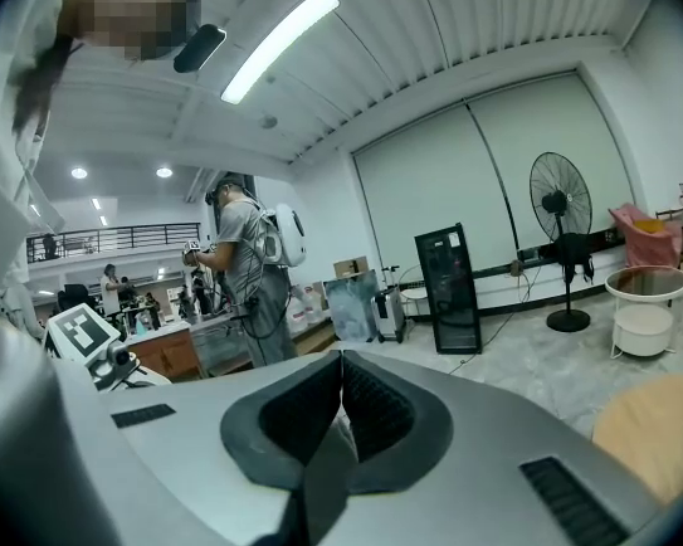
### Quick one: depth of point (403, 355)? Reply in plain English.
Estimated at 1.73 m.

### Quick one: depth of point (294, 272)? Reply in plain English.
Estimated at 3.61 m.

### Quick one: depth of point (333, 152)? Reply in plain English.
Estimated at 2.63 m.

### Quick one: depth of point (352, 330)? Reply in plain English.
Estimated at 2.33 m.

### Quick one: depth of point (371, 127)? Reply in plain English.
Estimated at 2.19 m.

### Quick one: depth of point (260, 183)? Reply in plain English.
Estimated at 3.78 m.

